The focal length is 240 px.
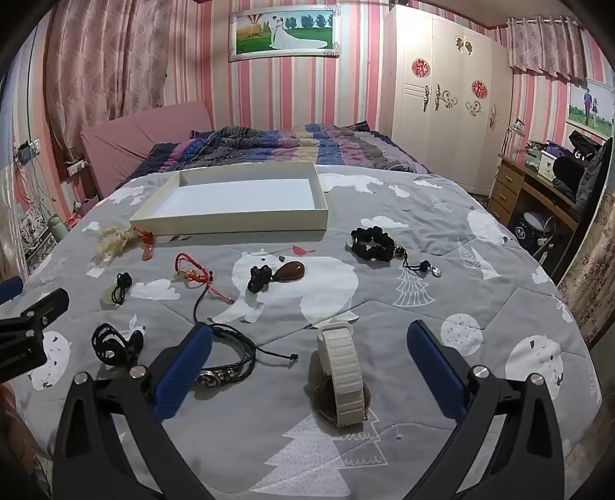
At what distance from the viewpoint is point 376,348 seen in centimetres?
20.0

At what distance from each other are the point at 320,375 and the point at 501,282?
293 millimetres

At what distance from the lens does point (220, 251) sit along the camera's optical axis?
1.011ft

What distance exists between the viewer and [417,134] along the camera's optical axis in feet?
6.962

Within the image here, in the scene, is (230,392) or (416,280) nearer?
(230,392)

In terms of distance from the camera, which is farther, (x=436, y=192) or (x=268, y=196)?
(x=436, y=192)

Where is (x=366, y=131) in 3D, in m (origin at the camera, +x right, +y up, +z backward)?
(0.711, 1.461, -2.532)

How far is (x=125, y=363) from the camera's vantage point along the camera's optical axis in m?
0.147

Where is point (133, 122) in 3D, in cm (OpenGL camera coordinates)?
(-145.9, 108.4, -134.4)

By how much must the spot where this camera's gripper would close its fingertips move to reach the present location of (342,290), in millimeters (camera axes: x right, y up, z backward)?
(37, -6, -129)

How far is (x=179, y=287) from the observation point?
0.827ft

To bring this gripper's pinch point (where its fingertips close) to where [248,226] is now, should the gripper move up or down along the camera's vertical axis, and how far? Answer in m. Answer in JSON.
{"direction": "up", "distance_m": 0.075}

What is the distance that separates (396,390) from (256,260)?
21.8cm

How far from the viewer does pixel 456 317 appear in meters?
0.222

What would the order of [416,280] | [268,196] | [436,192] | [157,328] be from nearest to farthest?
[157,328] → [416,280] → [268,196] → [436,192]

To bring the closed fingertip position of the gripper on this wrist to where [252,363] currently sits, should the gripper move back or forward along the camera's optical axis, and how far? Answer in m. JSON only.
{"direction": "forward", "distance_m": 0.054}

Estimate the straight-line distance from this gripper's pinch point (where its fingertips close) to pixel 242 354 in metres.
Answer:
0.102

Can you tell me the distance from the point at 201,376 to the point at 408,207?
433 millimetres

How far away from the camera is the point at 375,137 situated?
86.84 inches

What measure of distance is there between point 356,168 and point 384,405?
562 millimetres

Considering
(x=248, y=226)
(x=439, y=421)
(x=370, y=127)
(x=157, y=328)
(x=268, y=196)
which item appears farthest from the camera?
(x=370, y=127)

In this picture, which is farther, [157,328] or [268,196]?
[268,196]

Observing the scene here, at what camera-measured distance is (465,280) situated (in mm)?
270

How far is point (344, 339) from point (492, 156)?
3245 millimetres

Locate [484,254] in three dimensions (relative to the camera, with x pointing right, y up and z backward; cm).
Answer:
(29.5, -0.2, -31.6)

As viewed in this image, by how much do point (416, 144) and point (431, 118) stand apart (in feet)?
1.162

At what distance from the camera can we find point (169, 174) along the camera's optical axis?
58.5 centimetres
